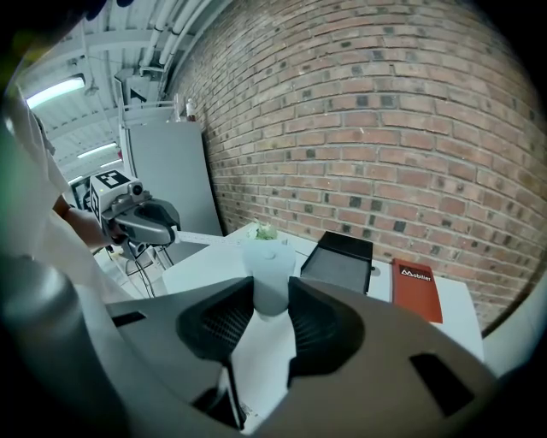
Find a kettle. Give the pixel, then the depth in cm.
I can't answer that: there isn't a kettle in the photo.

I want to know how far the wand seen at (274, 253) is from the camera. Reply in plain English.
I'd need a view that shows the wand, and this one doesn't.

